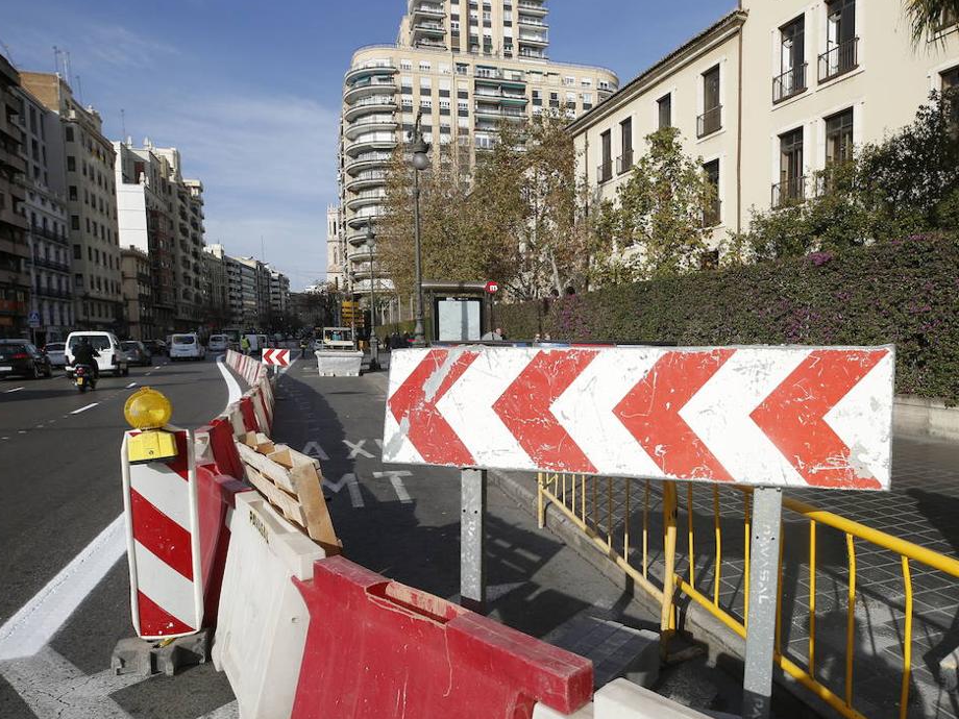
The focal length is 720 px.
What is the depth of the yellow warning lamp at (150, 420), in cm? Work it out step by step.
Opposite edges: (147, 387), (147, 463)
Real size: about 37.4 cm
Apparent size = 463 - 387 = 76 px
Distance = focal length * real size / apparent size = 720 * 37.4 / 76 = 354.3 cm
